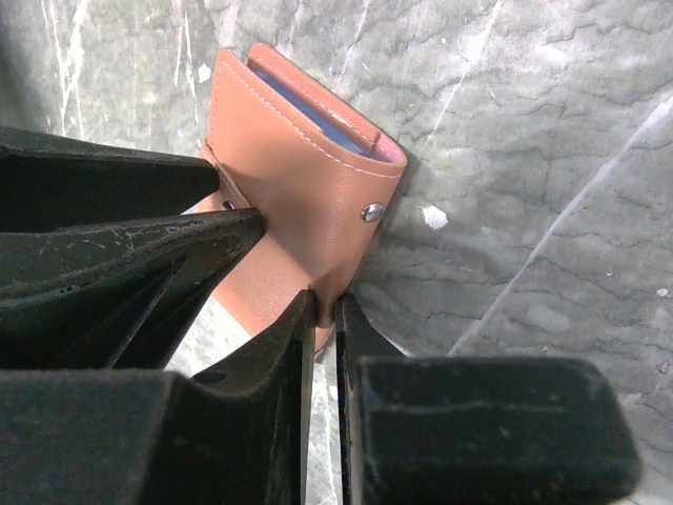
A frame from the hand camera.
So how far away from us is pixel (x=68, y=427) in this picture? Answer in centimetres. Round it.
About 3 cm.
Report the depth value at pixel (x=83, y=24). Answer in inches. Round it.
Looks like 9 in.
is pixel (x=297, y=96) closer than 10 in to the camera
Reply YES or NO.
YES
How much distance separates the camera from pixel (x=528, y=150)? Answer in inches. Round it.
4 in, roughly.
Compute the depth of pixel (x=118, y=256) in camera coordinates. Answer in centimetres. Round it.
The depth is 9 cm.
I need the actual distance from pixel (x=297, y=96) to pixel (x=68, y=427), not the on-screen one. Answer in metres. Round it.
Looks like 0.12 m.
